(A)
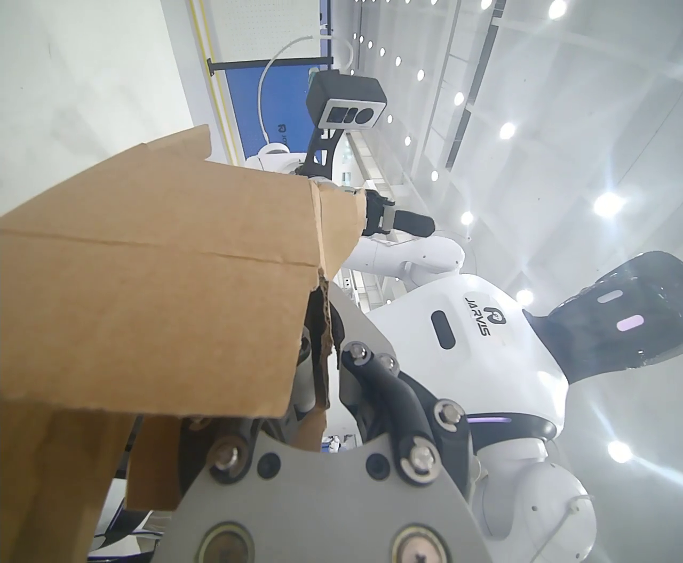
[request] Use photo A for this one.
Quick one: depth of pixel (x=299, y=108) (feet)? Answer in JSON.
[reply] {"result_ft": 8.7}
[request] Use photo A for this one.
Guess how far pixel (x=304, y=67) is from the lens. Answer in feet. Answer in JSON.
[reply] {"result_ft": 7.8}
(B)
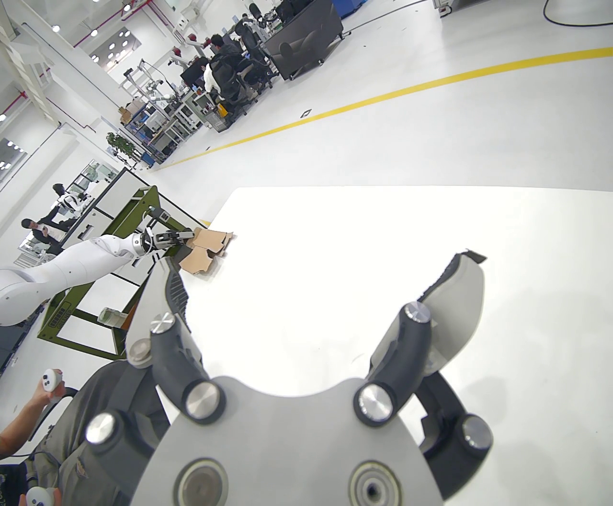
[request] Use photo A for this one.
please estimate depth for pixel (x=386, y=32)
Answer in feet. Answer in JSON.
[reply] {"result_ft": 18.4}
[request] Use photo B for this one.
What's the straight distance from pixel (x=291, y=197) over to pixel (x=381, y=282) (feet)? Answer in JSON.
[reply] {"result_ft": 1.2}
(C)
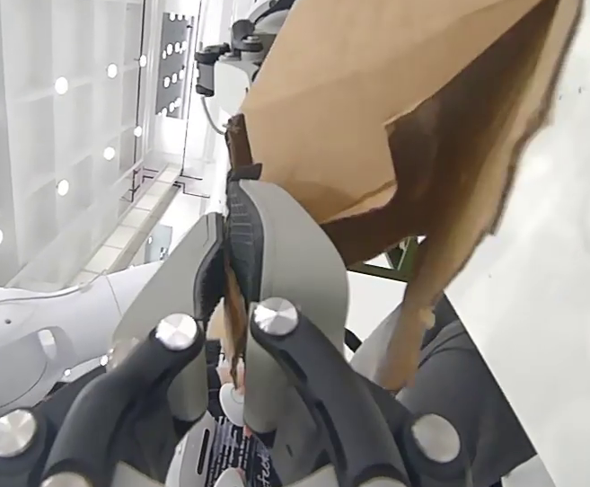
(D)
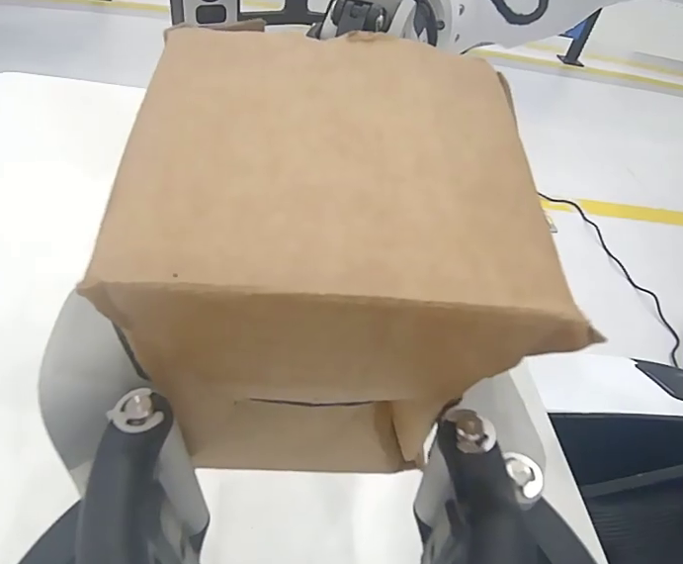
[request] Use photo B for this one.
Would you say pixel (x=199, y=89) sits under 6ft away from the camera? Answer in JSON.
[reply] {"result": false}
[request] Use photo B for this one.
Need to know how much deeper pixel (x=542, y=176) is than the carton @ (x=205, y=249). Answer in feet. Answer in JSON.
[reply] {"result_ft": 0.5}
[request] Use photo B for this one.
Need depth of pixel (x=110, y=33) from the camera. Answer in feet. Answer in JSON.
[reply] {"result_ft": 14.9}
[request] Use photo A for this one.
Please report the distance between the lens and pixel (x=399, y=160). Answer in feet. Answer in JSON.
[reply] {"result_ft": 20.8}
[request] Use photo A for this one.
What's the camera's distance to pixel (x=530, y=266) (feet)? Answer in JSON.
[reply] {"result_ft": 12.6}
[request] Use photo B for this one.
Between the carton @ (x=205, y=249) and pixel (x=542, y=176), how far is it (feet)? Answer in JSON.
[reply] {"result_ft": 4.3}
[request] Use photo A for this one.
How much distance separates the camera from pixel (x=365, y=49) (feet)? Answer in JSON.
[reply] {"result_ft": 19.7}
